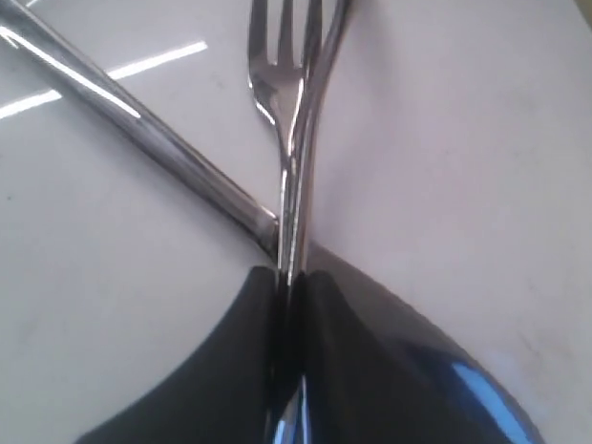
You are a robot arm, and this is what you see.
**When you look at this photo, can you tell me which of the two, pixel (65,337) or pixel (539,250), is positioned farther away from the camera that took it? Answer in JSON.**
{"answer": "pixel (539,250)"}

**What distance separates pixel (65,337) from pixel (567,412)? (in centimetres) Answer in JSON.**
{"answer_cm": 14.0}

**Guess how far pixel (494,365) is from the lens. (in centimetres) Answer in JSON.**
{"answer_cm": 13.7}

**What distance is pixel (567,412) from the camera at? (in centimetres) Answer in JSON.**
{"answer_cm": 13.9}

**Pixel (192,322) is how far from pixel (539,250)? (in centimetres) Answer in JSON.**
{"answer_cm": 10.7}

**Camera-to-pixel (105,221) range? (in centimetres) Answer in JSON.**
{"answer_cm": 12.8}

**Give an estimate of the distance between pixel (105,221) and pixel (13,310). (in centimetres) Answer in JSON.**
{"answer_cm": 3.0}

